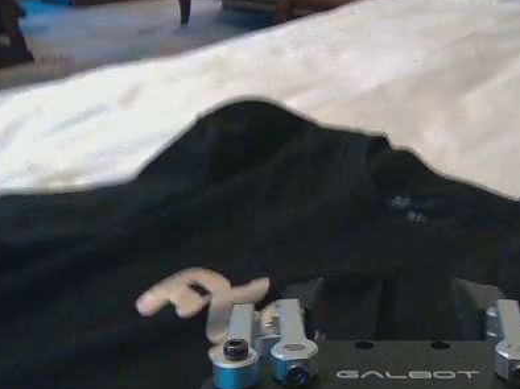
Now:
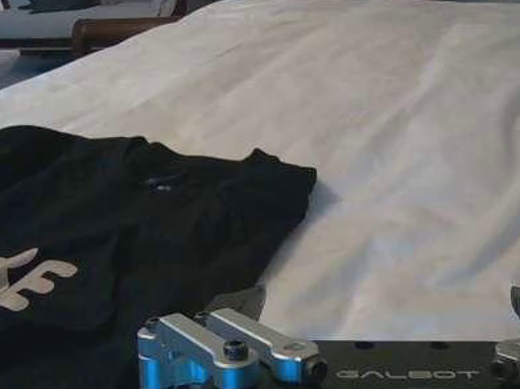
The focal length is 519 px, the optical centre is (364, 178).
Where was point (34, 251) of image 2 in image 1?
[266, 283]
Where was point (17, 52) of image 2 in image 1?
[220, 3]
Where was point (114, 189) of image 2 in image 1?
[355, 205]
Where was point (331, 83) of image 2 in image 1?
out of view
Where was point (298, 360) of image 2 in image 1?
moved
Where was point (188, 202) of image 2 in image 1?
[457, 252]
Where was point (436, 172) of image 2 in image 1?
out of view
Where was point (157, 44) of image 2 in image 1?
[377, 18]
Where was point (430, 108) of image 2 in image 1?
out of view
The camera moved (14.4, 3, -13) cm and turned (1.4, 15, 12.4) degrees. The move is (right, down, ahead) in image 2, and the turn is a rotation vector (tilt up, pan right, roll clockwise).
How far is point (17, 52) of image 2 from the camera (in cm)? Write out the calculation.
Same point in image 1: (220, 3)
Lens distortion: small
Without the rotation = (220, 3) rotated by (-1.4, -15, -12.4) degrees = (22, 51)
Disparity in x = 22 - 17 = 5 px, too small to triangulate
Estimated depth ≈ 398.6 cm
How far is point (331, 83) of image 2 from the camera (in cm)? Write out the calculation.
Same point in image 1: out of view, so can't triangulate
Estimated depth ≈ 75.4 cm
